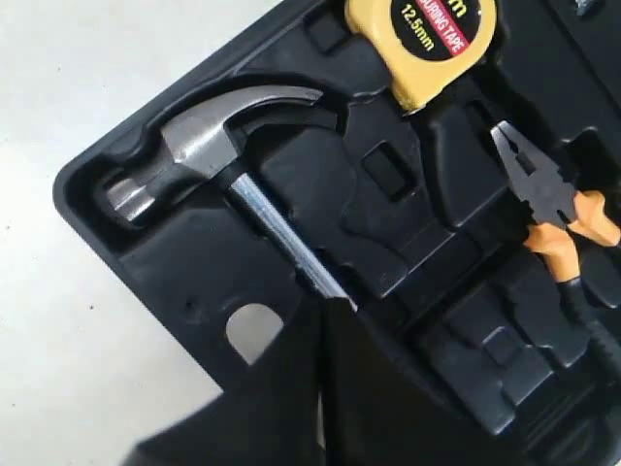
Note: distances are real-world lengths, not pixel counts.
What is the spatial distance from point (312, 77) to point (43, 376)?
178 millimetres

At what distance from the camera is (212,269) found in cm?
20.1

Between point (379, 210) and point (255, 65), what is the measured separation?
0.09 m

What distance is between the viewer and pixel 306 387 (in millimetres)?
76

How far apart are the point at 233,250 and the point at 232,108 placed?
60 mm

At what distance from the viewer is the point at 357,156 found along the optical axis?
0.22 m

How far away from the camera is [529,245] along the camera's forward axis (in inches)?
9.43

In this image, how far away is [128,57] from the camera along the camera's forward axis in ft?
0.71

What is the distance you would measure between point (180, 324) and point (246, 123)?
9.4cm

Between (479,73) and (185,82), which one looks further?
(479,73)

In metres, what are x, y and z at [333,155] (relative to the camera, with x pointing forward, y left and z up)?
(0.213, -0.010, 0.025)

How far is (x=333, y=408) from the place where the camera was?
0.282 ft

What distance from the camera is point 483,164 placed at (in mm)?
221

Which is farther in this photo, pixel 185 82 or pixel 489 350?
pixel 489 350

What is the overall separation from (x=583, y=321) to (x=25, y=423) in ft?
0.87

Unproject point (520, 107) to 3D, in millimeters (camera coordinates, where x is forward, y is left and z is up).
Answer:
(228, -100, 50)

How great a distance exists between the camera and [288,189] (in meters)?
0.21

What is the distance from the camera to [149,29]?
21.7 centimetres

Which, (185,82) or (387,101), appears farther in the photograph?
(387,101)

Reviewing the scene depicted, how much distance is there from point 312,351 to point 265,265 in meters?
0.12

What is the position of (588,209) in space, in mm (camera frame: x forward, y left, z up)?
(239, -138, 2)
